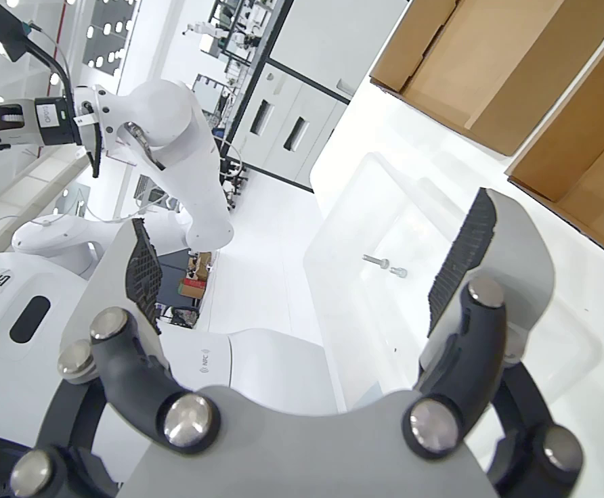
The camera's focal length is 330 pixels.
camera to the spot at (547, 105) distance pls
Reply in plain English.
The spot at (547, 105) sits 0.294 meters from the camera.
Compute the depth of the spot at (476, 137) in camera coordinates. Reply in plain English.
The spot at (476, 137) appears at a camera distance of 0.308 meters.
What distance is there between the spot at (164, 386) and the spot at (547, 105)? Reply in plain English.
The spot at (164, 386) and the spot at (547, 105) are 0.394 meters apart.
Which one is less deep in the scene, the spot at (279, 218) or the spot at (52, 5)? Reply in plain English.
Measured from the camera, the closer of the spot at (279, 218) and the spot at (52, 5) is the spot at (279, 218).
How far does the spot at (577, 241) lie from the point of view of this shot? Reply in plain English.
The spot at (577, 241) appears at a camera distance of 0.255 meters.
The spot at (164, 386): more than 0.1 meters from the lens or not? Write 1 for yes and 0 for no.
0
